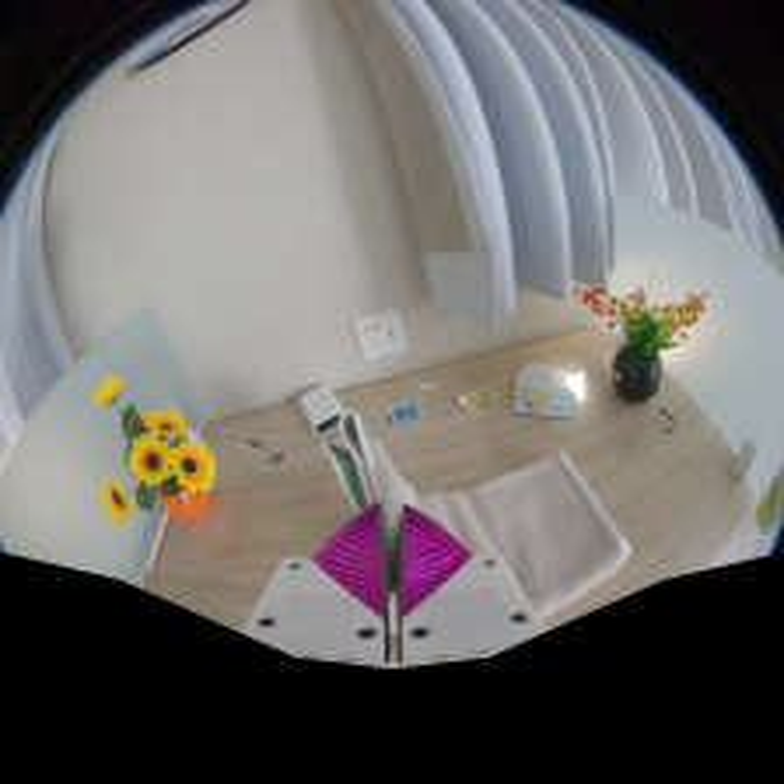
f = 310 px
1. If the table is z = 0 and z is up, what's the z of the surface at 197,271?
Relative to the table, the height of the surface at 197,271 is 0.333 metres.
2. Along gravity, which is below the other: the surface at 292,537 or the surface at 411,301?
The one that's lower is the surface at 292,537.
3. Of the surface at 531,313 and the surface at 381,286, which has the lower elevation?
Of the surface at 531,313 and the surface at 381,286, the surface at 531,313 is lower.
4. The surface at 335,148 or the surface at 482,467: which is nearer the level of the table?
Of the surface at 335,148 and the surface at 482,467, the surface at 482,467 is lower.
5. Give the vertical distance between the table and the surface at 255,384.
The surface at 255,384 is 0.062 metres above the table.
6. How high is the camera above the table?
The lens's height over the table is 0.337 metres.
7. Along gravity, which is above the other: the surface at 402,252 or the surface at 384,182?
The one that's higher is the surface at 384,182.
